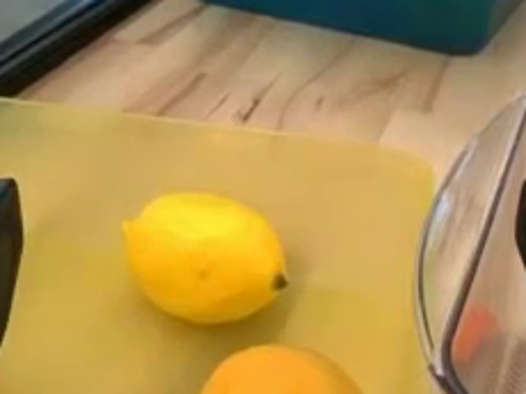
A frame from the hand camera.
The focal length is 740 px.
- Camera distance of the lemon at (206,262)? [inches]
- Roughly 10.7 inches.
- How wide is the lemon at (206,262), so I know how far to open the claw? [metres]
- Roughly 0.058 metres.
